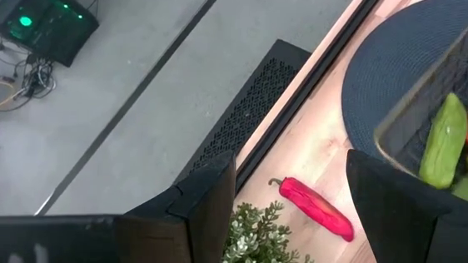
Q: In a mirrored copy of this image, which would be further left, the cucumber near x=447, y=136 or the red pepper near x=295, y=191?
A. the red pepper
B. the cucumber
A: B
Q: Would tapping the cucumber from the right move it closer to the middle of the image?
A. yes
B. no
A: A
